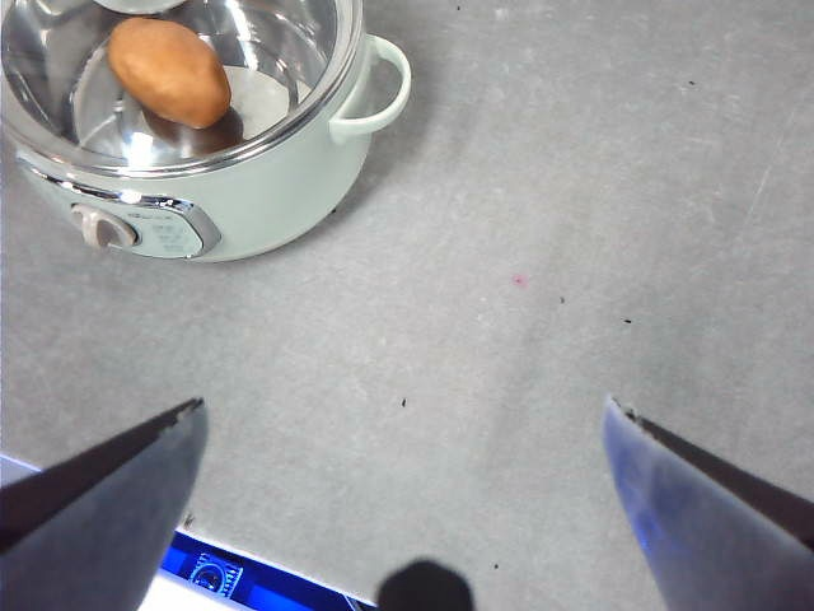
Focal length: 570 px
(1) From the tips of the fingers, how far forward along the approach axis is the pot @ (256, 191)?
Solution: approximately 23.9 cm
(2) Along the direction of approach, how far does the potato @ (167, 71) lie ahead of the tips?
Solution: approximately 28.9 cm
(3) To grab the potato @ (167, 71), do I steer left or right?
Solution: left
